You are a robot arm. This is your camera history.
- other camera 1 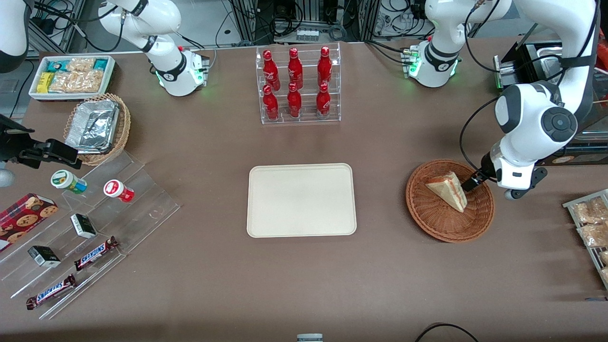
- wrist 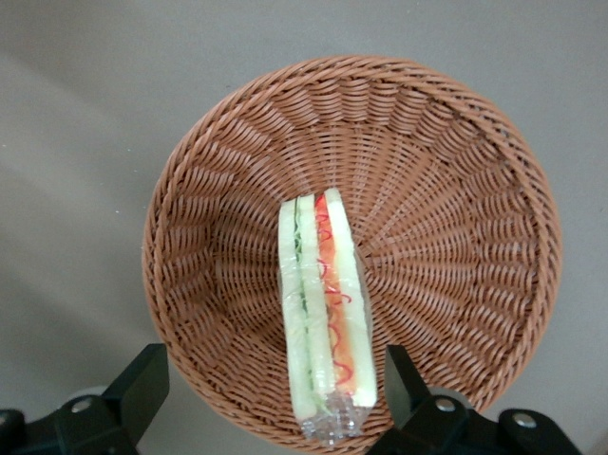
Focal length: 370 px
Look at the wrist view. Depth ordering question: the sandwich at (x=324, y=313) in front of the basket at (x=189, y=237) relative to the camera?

yes

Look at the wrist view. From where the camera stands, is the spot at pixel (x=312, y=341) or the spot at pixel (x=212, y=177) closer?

the spot at pixel (x=312, y=341)

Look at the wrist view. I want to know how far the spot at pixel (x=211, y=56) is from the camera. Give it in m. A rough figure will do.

0.29 metres

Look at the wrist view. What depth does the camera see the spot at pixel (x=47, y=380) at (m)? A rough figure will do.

0.34 metres

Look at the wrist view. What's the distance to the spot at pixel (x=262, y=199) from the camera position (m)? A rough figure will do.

0.29 metres

